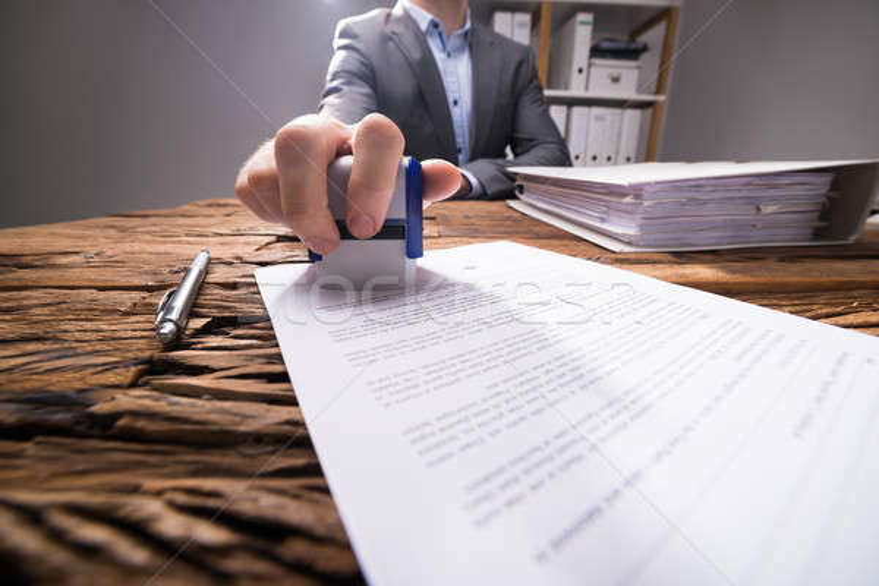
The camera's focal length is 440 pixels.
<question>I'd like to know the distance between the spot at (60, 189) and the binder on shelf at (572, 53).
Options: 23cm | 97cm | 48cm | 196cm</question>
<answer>196cm</answer>
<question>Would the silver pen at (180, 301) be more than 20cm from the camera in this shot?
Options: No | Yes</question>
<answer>Yes</answer>
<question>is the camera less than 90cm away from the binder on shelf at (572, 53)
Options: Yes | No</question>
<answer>No</answer>
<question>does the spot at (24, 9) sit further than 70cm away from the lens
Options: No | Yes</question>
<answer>Yes</answer>
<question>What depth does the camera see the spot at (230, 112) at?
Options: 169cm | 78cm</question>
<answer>169cm</answer>
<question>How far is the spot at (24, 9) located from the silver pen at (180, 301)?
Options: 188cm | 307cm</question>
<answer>188cm</answer>
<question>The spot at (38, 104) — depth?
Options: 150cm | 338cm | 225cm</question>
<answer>150cm</answer>
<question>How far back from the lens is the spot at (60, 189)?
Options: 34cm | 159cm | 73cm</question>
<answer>159cm</answer>
